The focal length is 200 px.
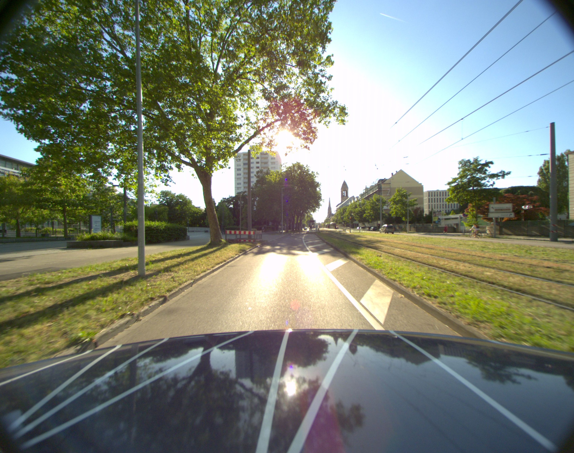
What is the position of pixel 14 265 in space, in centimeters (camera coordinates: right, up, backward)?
(-1011, -137, -746)

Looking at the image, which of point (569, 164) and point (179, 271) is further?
point (569, 164)

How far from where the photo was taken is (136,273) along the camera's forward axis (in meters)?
5.39

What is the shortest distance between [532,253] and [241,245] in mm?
16083

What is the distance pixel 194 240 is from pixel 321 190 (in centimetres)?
4752

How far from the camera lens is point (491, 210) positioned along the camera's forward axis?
23255mm

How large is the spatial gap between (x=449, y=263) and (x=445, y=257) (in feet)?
4.71

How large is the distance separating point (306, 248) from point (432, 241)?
38.6 feet

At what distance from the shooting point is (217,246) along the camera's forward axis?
498 inches

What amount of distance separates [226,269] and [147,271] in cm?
263

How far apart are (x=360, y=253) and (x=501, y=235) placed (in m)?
29.6

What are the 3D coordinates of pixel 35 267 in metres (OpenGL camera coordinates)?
(-8.97, -1.38, -7.15)

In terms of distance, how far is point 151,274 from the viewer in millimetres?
6242

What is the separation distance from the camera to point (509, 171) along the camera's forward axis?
23472 mm

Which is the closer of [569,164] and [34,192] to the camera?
[34,192]

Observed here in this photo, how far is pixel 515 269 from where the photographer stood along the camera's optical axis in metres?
6.32

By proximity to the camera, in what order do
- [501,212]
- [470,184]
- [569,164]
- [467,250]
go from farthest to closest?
[569,164] → [470,184] → [501,212] → [467,250]

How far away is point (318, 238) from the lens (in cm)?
2373

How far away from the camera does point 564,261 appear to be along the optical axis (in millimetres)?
7559

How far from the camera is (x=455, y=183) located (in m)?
27.6

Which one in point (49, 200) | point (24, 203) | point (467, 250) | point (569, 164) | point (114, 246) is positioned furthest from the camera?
point (569, 164)

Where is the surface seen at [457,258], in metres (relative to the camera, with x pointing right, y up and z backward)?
(7.13, -1.24, -8.50)

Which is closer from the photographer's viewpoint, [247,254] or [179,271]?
[179,271]
